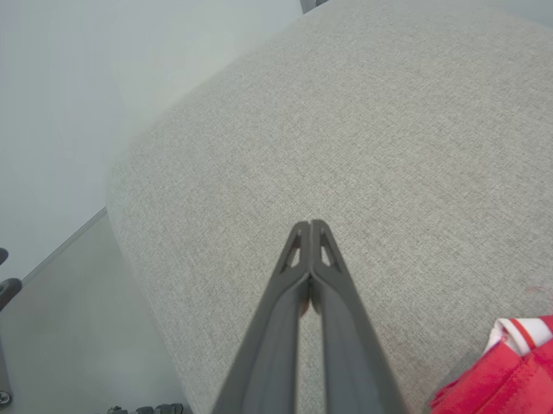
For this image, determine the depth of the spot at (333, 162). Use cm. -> 25.0 cm
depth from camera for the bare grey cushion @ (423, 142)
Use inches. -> 9.0 in
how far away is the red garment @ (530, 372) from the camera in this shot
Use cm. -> 11.9 cm
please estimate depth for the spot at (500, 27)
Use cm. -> 27.7 cm
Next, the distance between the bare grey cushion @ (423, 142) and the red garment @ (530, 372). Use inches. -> 6.7 in
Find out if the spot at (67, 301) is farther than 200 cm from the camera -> nope
